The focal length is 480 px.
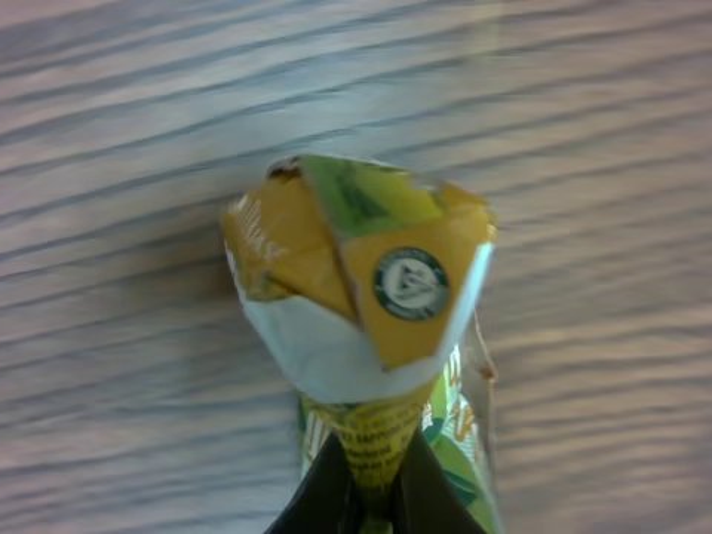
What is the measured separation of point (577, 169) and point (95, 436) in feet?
0.511

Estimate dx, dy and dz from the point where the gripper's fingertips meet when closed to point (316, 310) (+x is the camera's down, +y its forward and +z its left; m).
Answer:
(-0.028, -0.022, 0.010)

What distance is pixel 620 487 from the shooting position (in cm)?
15.5

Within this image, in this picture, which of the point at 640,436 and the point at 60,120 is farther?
the point at 640,436

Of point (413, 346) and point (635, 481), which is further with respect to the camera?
point (635, 481)

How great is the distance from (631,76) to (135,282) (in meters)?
0.154

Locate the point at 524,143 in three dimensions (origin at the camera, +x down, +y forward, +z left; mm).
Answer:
(-36, 138, -49)

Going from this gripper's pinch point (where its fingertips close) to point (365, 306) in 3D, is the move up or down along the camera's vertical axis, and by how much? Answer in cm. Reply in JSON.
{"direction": "up", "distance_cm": 2.9}

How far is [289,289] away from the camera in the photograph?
7.4cm

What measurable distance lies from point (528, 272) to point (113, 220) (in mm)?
116

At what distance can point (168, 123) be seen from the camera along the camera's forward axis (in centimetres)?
12.6

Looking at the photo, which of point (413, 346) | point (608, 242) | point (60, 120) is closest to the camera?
point (413, 346)

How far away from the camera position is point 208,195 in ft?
0.422

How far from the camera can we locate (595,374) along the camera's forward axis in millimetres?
149

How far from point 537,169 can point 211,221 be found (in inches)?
3.69

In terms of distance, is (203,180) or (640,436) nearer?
(203,180)

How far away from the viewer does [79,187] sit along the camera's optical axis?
125mm

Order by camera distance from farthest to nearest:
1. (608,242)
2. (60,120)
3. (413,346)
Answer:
(608,242), (60,120), (413,346)

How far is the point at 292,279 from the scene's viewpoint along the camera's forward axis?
0.074 metres

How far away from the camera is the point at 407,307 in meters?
0.072

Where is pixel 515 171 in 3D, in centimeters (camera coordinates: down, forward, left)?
(-2.8, 13.9, -4.7)

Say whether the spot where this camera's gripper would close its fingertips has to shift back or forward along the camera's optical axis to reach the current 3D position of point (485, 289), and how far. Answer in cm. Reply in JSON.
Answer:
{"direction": "forward", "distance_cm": 4.7}

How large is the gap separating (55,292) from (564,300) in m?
0.143

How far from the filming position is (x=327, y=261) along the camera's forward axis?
0.073 meters

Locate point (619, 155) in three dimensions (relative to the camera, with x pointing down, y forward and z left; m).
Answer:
(-0.034, 0.142, -0.080)

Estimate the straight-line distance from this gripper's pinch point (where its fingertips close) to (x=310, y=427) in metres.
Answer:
0.045
